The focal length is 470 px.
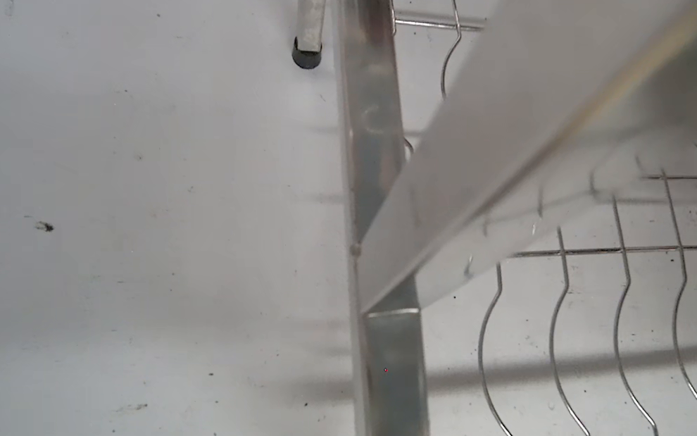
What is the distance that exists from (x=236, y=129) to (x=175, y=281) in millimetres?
79

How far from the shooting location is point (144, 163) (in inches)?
9.65

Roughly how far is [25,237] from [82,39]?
9.9 cm

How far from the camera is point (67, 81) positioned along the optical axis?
9.94 inches

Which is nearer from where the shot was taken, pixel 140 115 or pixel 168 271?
pixel 168 271

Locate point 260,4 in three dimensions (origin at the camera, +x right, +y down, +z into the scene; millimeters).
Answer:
(-48, -112, 286)

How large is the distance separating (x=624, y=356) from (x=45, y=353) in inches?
11.15

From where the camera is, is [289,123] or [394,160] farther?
[289,123]

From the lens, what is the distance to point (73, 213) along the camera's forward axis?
232 millimetres

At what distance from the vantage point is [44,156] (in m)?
0.24

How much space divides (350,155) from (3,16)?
24.3 centimetres

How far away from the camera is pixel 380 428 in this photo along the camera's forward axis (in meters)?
0.08

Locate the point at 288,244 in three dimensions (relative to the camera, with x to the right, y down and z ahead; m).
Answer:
(-0.029, 0.013, 0.243)

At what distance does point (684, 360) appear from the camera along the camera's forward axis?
251 mm

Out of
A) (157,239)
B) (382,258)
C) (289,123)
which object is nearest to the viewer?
(382,258)

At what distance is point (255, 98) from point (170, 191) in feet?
0.21

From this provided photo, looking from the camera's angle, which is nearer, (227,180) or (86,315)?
(86,315)

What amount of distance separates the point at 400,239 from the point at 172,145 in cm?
20.0

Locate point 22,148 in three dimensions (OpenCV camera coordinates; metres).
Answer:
(-0.149, -0.029, 0.238)

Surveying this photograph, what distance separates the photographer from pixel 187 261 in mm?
233

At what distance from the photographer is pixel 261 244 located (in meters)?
0.24

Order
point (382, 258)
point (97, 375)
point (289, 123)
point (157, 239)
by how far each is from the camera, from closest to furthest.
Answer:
point (382, 258) < point (97, 375) < point (157, 239) < point (289, 123)

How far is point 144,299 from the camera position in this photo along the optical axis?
224 millimetres
